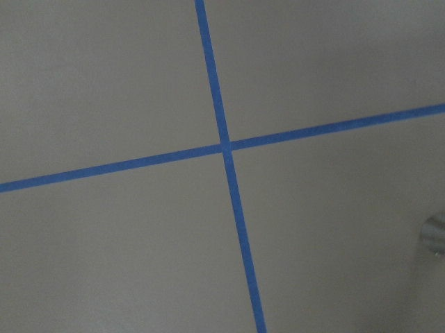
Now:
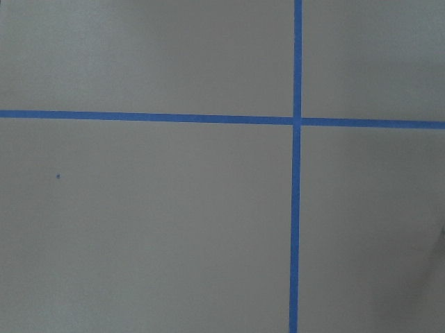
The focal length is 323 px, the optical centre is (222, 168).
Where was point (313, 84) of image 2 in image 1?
[236, 101]
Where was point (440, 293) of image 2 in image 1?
[430, 309]
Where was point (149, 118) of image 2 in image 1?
[61, 181]
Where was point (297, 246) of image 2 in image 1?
[256, 290]
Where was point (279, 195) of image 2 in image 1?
[224, 237]
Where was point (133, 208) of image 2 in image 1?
[67, 285]
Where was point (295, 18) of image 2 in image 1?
[199, 27]
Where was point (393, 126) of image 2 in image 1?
[338, 128]
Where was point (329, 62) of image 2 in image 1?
[249, 70]
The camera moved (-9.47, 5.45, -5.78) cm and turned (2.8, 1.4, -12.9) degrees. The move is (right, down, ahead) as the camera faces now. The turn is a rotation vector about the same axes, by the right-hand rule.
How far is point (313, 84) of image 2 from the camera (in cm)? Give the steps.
Match in image 1: (236, 101)
Lens distortion: small
Corrected for the turn = (236, 101) rotated by (-2.8, -1.4, 12.9) degrees = (241, 121)
Parallax in x = 241 - 313 = -72 px
Pixels from centre = 241 - 222 = 19 px
Depth = (focal length * move right - pixels from centre * move ahead) / parallax = (323 * (-9.47) - 19 * (-5.78)) / (-72) = (-3058.81 - (-109.82)) / (-72) = -2948.99 / (-72) = 41.0 cm
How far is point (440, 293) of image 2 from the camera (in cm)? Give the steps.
Match in image 1: (430, 309)
Lens distortion: small
Corrected for the turn = (430, 309) rotated by (-2.8, -1.4, 12.9) degrees = (386, 369)
Parallax in y = 369 - 293 = 76 px
Pixels from centre = 369 - 168 = 201 px
Depth = (focal length * move down - pixels from centre * move ahead) / parallax = (323 * 5.45 - 201 * (-5.78)) / 76 = (1760.35 - (-1161.78)) / 76 = 2922.13 / 76 = 38.4 cm
